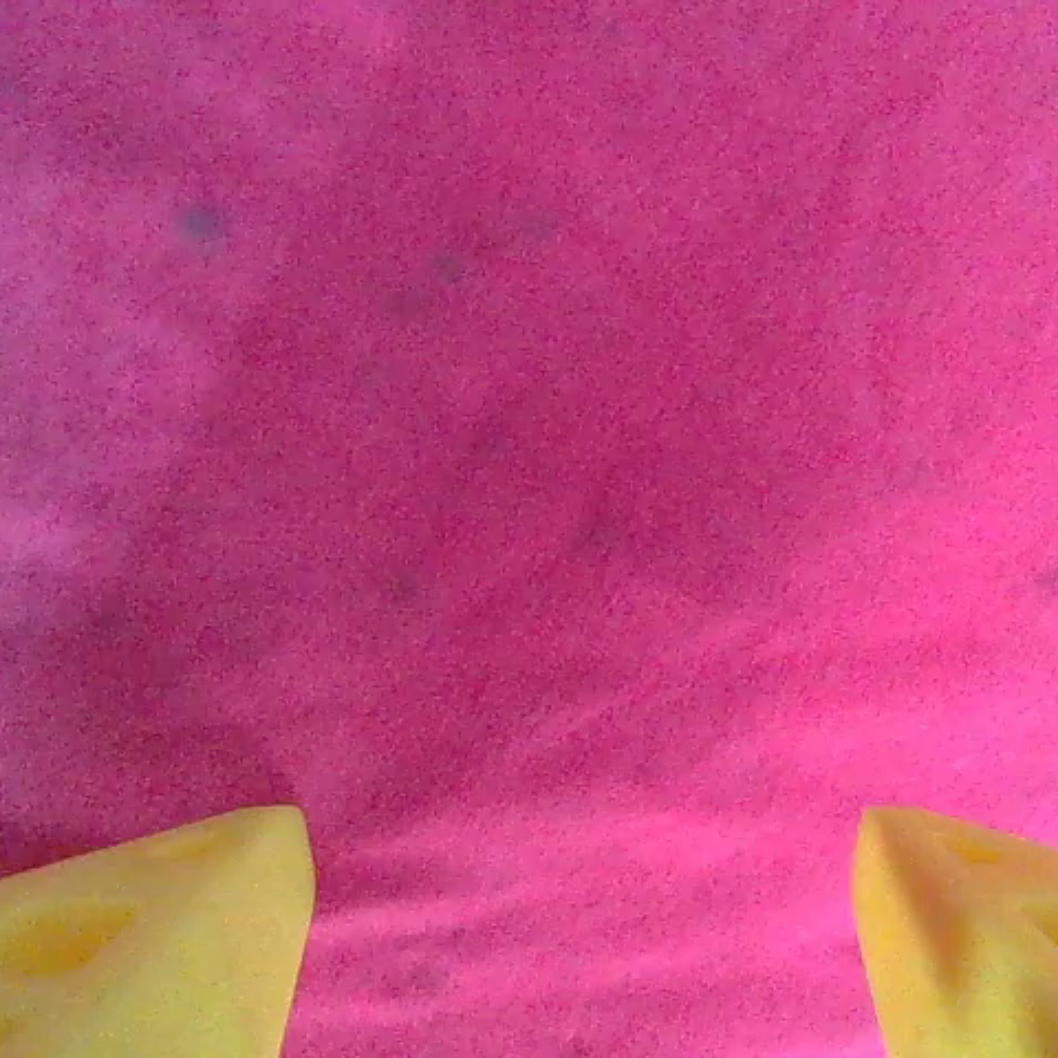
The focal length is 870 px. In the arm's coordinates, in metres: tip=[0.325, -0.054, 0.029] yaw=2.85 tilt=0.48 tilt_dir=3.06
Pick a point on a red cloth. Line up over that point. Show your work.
Red cloth: pixel (580, 446)
Spot straight below the gripper: (523, 778)
Offset right in the picture ≈ 0.007 m
Offset up in the picture ≈ 0.041 m
Picture right, in the arm's axes = (cos(yaw), sin(yaw)) = (cos(2.85), sin(2.85)) = (-0.958, 0.287)
Picture up, in the arm's axes = (-sin(yaw), cos(yaw)) = (-0.287, -0.958)
Move = offset right × picture right + offset up × picture up = 0.007 × (-0.958, 0.287) + 0.041 × (-0.287, -0.958) = (-0.018, -0.037) m
Goal = tip + move = (0.325, -0.054) + (-0.018, -0.037) = (0.307, -0.091) m
Distance to move = √((-0.018)² + (-0.037)²) = 0.041 m
Lined up to begin with (within 0.02 m)? 0.041 ≥ 0.02, so no
